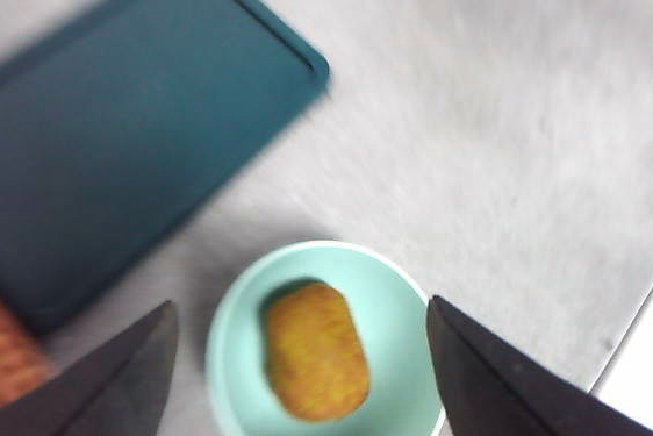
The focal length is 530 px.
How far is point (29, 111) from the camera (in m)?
0.34
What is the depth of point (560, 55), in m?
0.44
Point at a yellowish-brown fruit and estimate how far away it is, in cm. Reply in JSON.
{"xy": [317, 366], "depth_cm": 26.9}
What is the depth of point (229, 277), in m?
0.33
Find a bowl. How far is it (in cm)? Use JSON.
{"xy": [393, 429], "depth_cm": 28.0}
